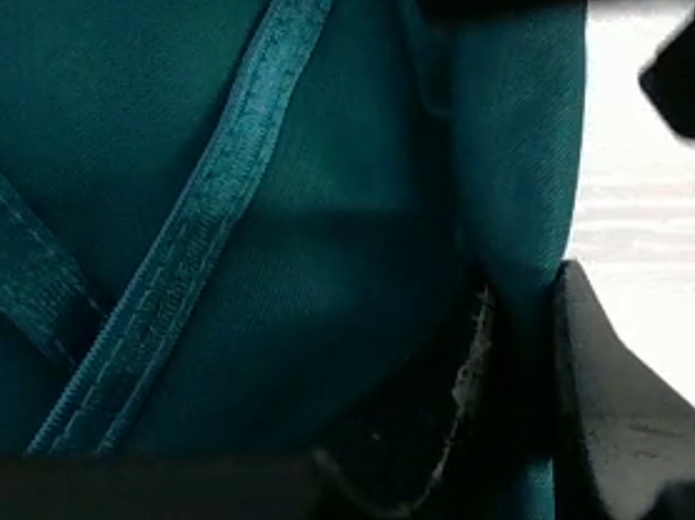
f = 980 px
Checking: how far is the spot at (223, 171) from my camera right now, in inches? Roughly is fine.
5 in.
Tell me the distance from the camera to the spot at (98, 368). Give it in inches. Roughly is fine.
5 in.
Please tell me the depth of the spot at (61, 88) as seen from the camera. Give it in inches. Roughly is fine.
4 in.
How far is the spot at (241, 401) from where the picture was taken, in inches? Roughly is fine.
5 in.
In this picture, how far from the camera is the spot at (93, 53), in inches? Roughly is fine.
5 in.
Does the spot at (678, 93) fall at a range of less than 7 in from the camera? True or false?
True.
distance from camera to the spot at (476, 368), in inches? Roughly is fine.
4 in.
